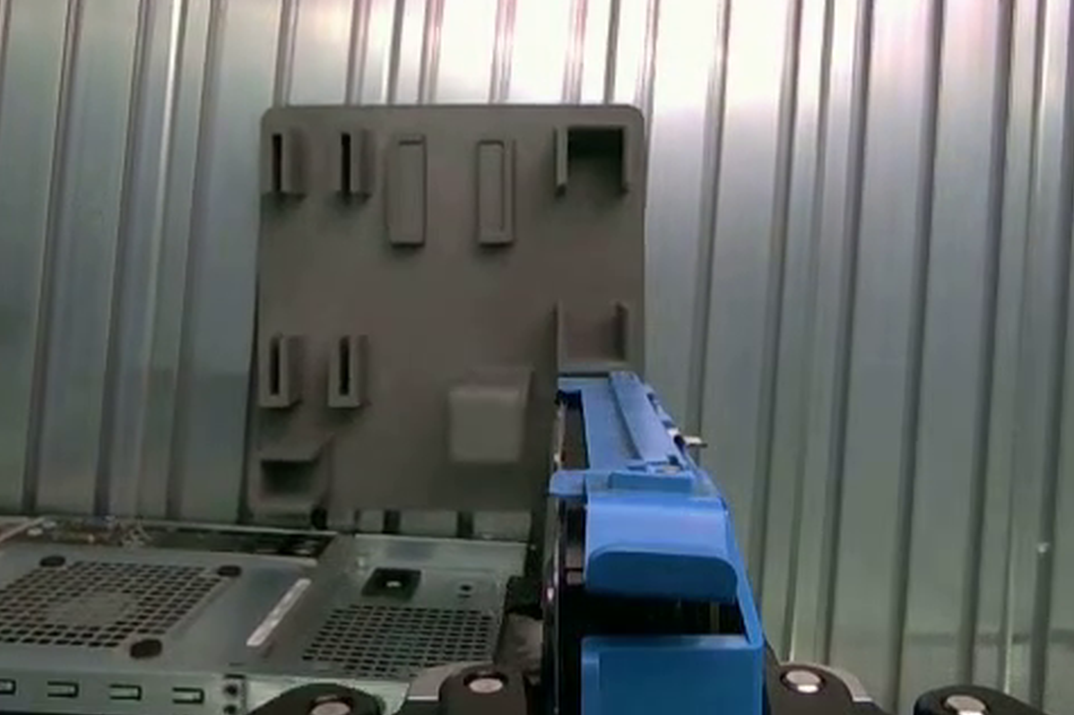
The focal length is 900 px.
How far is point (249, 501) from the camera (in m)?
0.485
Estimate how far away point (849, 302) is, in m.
0.491
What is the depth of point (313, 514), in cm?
48.1
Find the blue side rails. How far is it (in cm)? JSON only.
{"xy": [645, 578], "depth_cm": 10.7}
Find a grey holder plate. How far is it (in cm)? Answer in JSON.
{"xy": [448, 320], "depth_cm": 47.8}
